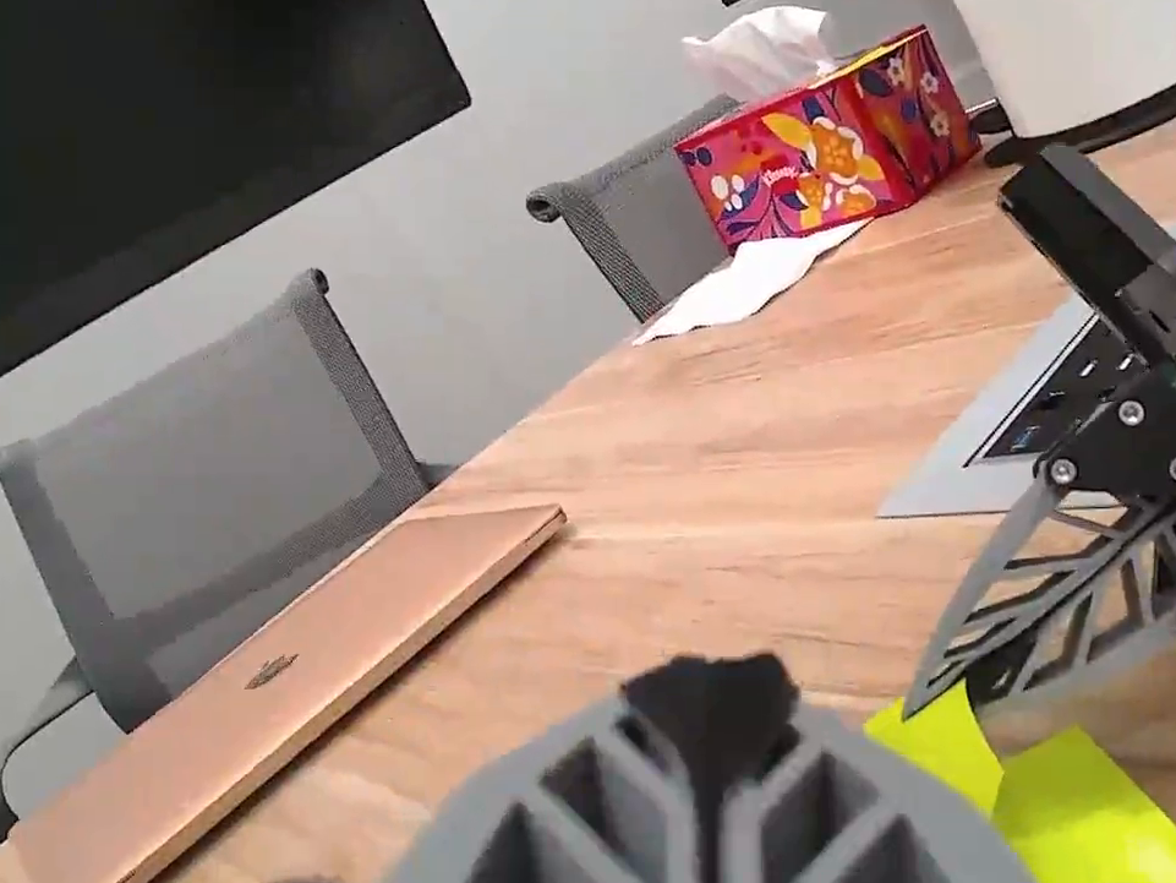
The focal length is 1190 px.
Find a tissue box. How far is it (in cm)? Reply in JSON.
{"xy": [859, 141], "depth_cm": 94.9}
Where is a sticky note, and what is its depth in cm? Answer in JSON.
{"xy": [1087, 833], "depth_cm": 25.4}
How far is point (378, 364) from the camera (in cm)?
265.7
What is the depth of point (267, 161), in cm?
37.5
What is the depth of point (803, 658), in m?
0.41
